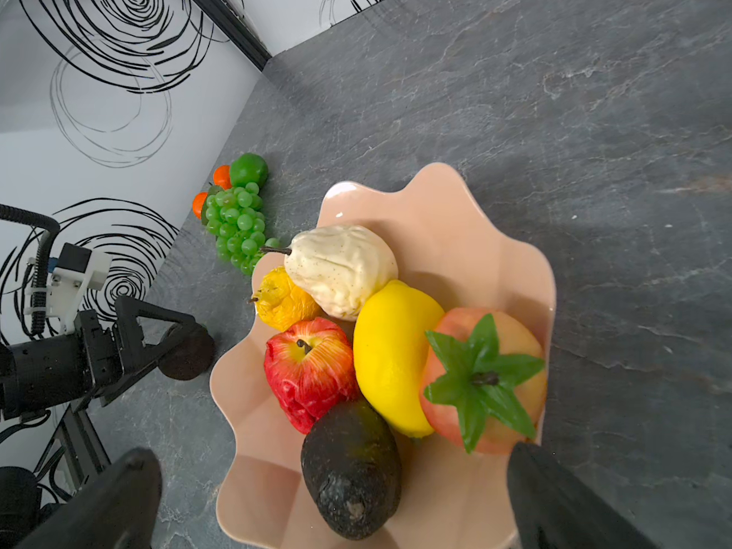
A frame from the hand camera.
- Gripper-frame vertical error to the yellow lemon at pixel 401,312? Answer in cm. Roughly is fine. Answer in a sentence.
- The up/down offset of the yellow lemon at pixel 401,312 from the tool axis, in the gripper's frame, is 4 centimeters down.
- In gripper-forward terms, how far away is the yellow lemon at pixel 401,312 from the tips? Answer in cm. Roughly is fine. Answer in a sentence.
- Moving straight along its axis, the tool tip reaches the level of the yellow lemon at pixel 401,312 after 12 centimeters.
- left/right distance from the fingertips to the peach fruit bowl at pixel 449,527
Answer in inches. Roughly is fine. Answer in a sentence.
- Seen from the wrist camera, the peach fruit bowl at pixel 449,527 is offset from the fingertips by 2 inches right.
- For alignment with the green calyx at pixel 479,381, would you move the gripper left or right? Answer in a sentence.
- The side of the gripper that the green calyx at pixel 479,381 is on is the right.
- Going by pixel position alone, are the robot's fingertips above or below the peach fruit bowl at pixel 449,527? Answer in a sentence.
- The robot's fingertips appear above the peach fruit bowl at pixel 449,527 in the photo.
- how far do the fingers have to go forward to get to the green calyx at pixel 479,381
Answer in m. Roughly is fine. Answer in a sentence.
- The fingertips would come level with the green calyx at pixel 479,381 after a forward move of 0.05 meters.
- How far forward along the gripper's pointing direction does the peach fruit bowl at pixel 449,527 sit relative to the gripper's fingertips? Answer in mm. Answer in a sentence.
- Moving straight along its axis, the tool tip reaches the level of the peach fruit bowl at pixel 449,527 after 40 millimeters.
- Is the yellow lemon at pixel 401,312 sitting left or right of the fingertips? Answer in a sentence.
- Relative to the gripper, the yellow lemon at pixel 401,312 is on the right.
